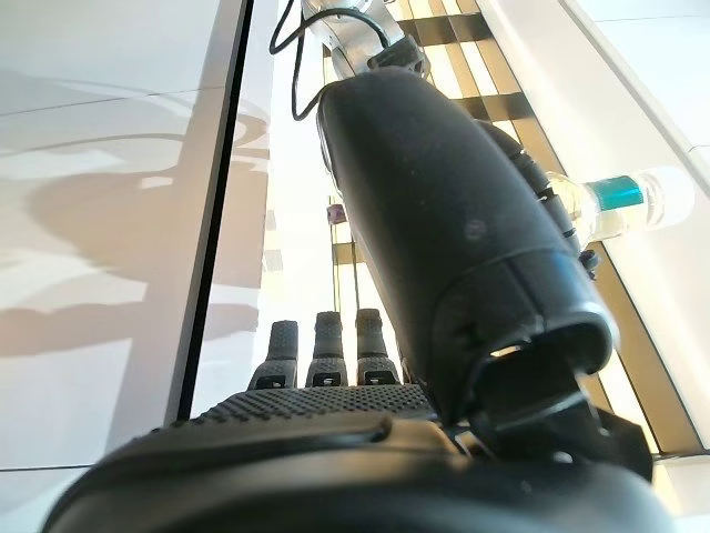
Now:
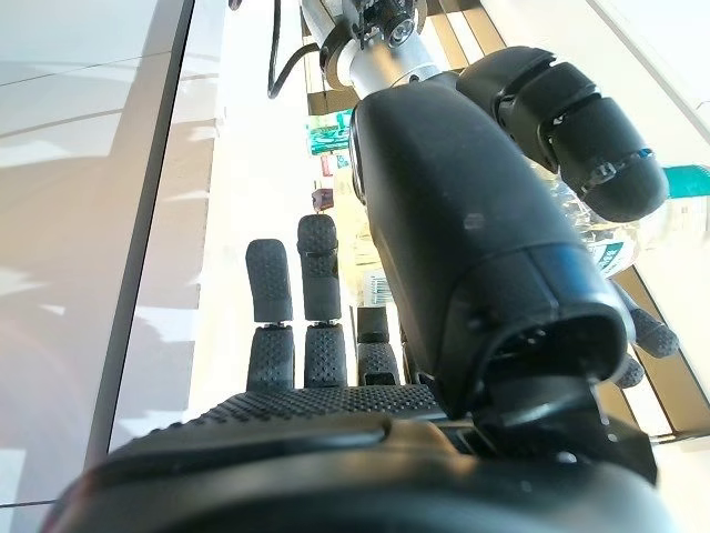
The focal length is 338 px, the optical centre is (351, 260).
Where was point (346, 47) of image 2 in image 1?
hidden
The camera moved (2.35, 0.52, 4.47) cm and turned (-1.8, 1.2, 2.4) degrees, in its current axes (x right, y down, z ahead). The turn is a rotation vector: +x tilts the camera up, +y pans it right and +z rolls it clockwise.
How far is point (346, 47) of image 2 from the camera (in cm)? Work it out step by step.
Same point in image 1: hidden, so can't triangulate
Estimated depth ≈ 20.9 cm
